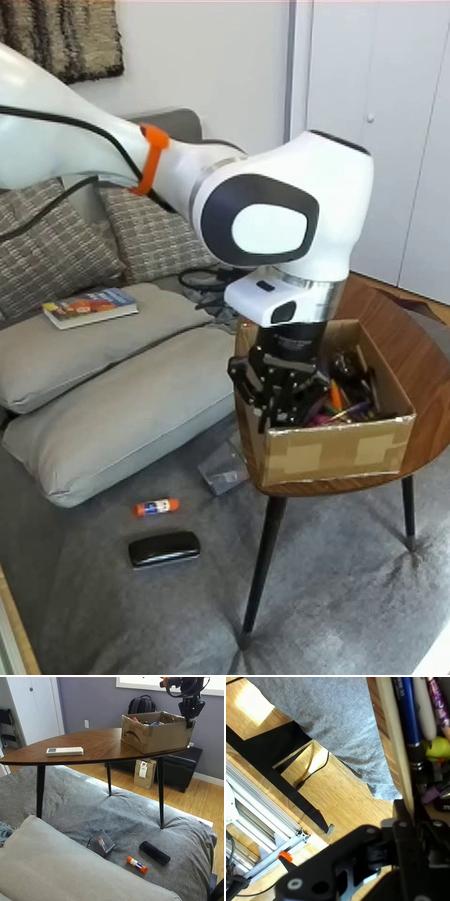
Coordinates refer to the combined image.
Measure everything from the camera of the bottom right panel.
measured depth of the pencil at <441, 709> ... 0.16 m
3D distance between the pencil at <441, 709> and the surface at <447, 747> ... 0.03 m
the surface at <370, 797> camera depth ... 1.40 m
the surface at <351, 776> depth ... 1.37 m
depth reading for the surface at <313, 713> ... 0.74 m
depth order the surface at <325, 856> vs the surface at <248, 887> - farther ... the surface at <248, 887>
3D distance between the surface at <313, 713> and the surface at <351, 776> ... 0.67 m
